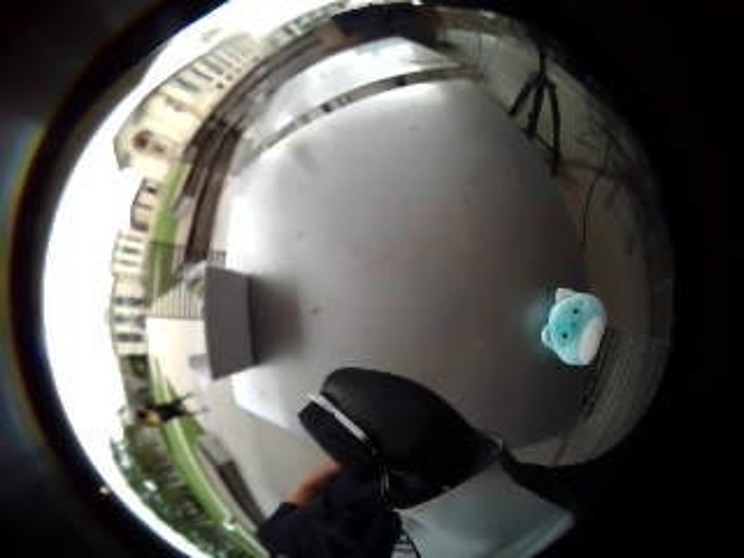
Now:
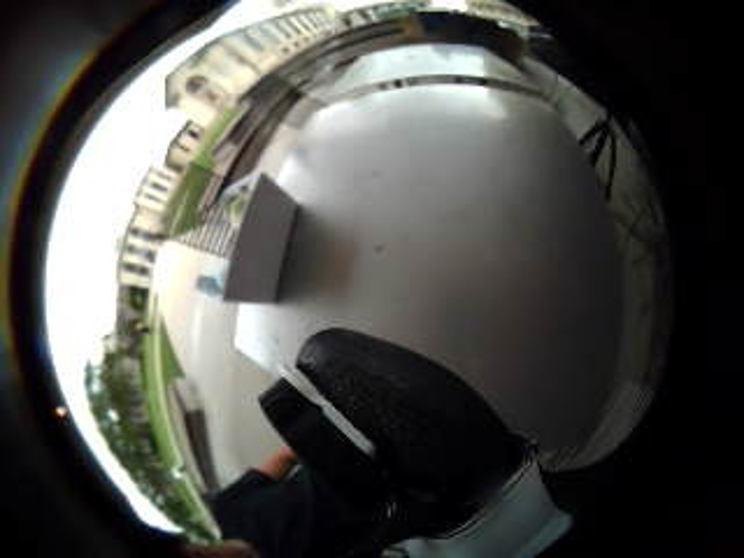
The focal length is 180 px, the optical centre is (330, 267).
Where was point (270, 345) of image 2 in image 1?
[266, 399]
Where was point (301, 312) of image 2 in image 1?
[280, 369]
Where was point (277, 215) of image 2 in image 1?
[233, 293]
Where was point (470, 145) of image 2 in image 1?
[379, 182]
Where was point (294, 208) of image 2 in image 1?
[245, 281]
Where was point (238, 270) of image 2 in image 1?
[216, 348]
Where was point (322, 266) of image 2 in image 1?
[279, 330]
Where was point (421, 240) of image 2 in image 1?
[346, 298]
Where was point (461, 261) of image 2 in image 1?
[382, 311]
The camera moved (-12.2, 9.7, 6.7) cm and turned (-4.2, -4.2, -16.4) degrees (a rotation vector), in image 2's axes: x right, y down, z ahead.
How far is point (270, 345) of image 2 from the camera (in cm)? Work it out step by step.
In image 1: (266, 399)
Lens distortion: too large to triangulate
Depth ≈ 42.9 cm
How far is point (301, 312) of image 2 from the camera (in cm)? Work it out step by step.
In image 1: (280, 369)
Lens distortion: too large to triangulate
Depth ≈ 40.6 cm
